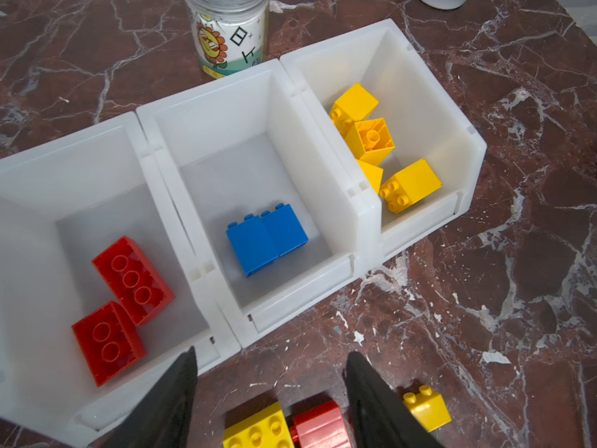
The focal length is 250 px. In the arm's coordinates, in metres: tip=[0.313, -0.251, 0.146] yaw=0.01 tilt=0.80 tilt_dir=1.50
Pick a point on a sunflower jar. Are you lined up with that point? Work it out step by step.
Sunflower jar: pixel (228, 24)
Going straight down, the gripper lands at: (257, 341)
Gap right in the image: about -0.030 m
Gap up in the image: about 0.255 m
Image right, in the arm's axes = (cos(yaw), sin(yaw)) = (cos(0.01), sin(0.01)) = (1.000, 0.010)
Image up, in the arm's axes = (-sin(yaw), cos(yaw)) = (-0.010, 1.000)
Move = gap right * image right + gap up * image up = -0.030 * (1.000, 0.010) + 0.255 * (-0.010, 1.000) = (-0.033, 0.255) m
Goal = tip + move = (0.313, -0.251) + (-0.033, 0.255) = (0.280, 0.004) m
Distance to move = sqrt((-0.033)^2 + 0.255^2) = 0.257 m
Lined up (within 0.02 m)? 0.257 >= 0.02, so no
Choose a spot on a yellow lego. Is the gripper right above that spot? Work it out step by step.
Yellow lego: pixel (415, 182)
Going straight down, the gripper lands at: (257, 341)
Gap right in the image: about 0.150 m
Gap up in the image: about 0.129 m
Image right, in the arm's axes = (cos(yaw), sin(yaw)) = (cos(0.01), sin(0.01)) = (1.000, 0.010)
Image up, in the arm's axes = (-sin(yaw), cos(yaw)) = (-0.010, 1.000)
Move = gap right * image right + gap up * image up = 0.150 * (1.000, 0.010) + 0.129 * (-0.010, 1.000) = (0.149, 0.131) m
Goal = tip + move = (0.313, -0.251) + (0.149, 0.131) = (0.462, -0.120) m
Distance to move = sqrt(0.149^2 + 0.131^2) = 0.198 m
Lined up (within 0.02 m)? 0.198 >= 0.02, so no
